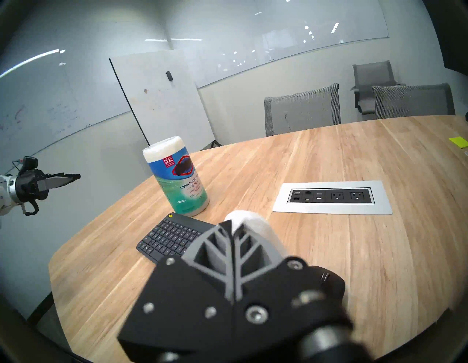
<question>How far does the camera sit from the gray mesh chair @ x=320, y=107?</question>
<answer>91 cm.</answer>
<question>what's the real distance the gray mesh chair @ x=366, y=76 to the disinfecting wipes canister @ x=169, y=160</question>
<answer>236 cm.</answer>
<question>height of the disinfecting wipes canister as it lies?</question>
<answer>21 cm.</answer>
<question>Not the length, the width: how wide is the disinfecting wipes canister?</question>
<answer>10 cm.</answer>
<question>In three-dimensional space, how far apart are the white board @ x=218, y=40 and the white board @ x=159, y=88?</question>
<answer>113 cm.</answer>
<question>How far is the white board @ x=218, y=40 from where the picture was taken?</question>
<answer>235 cm.</answer>
